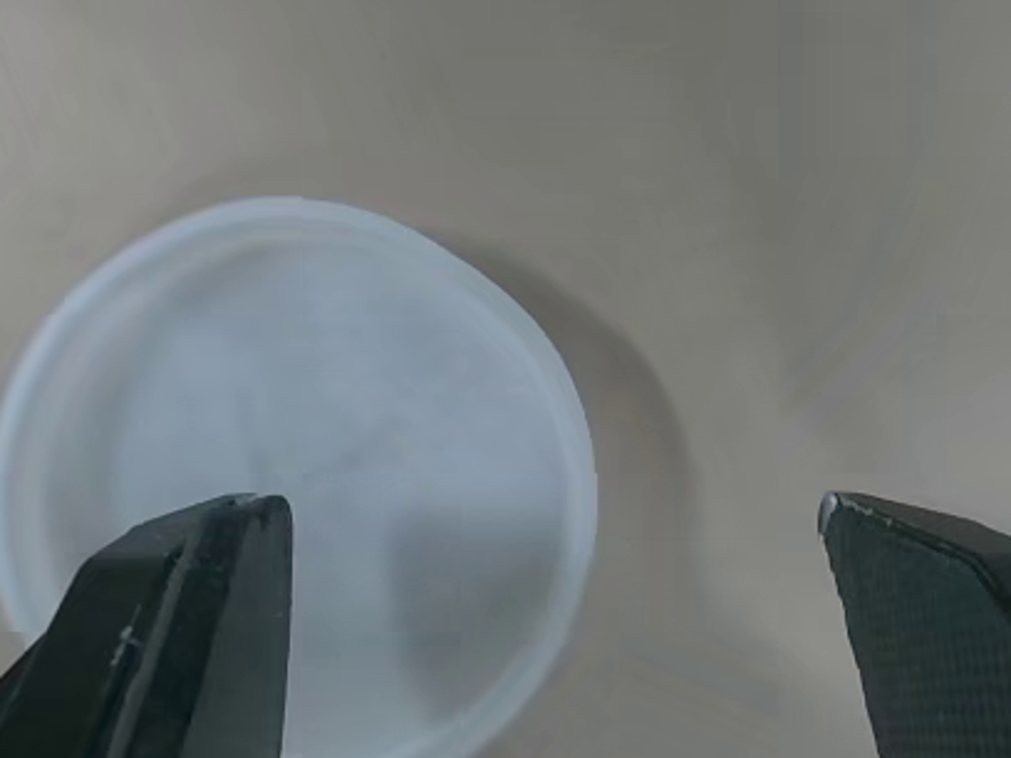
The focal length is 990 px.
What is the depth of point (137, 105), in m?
0.115
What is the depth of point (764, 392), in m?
0.111
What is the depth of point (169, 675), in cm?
6.7
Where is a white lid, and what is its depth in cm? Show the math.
Position in the image: (298, 348)
Edges: (47, 320), (554, 655)
Size in the image = √((554 - 47)² + (655 - 320)²) = 608 px
Real size ≈ 6.8 cm
Depth = focal length · real size / size in the image = 990 · 6.8 / 608 = 11.1 cm
